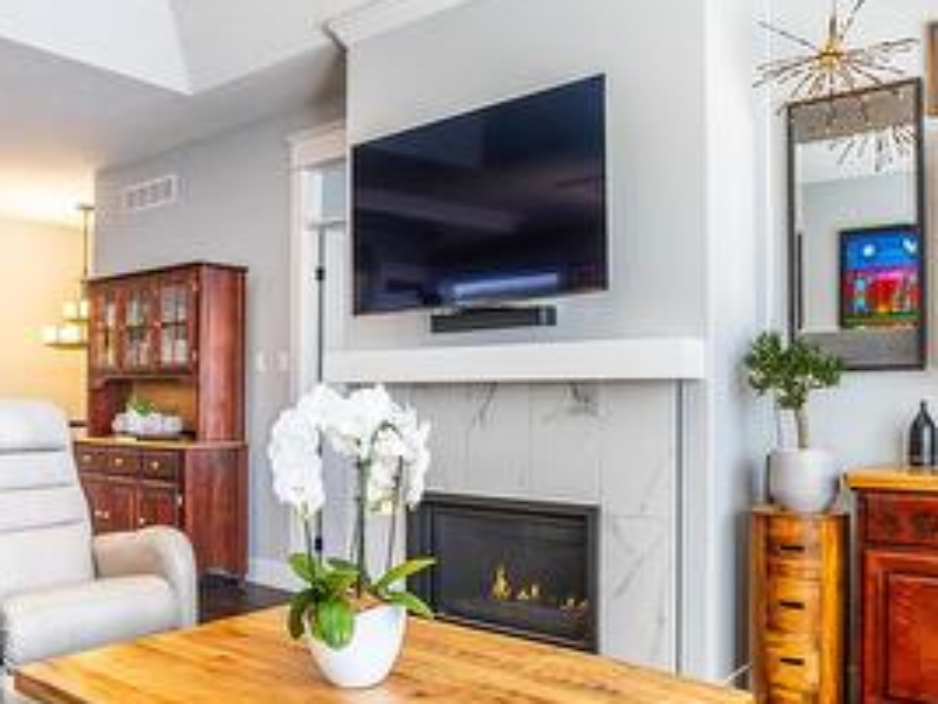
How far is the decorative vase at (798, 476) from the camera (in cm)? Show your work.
Opposite edges: (766, 479), (838, 479)
Actual size ≈ 23.4 cm
Size in pixels = 838 − 766 = 72 px
Focal length ≈ 870 px
Depth = focal length × actual size ÷ size in pixels = 870 × 23.4 ÷ 72 = 282.8 cm
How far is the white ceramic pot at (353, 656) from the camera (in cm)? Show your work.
Opposite edges: (315, 666), (408, 617)
Actual size ≈ 21.7 cm
Size in pixels = √((408 − 315)² + (666 − 617)²) = 105 px
Depth = focal length × actual size ÷ size in pixels = 870 × 21.7 ÷ 105 = 179.8 cm
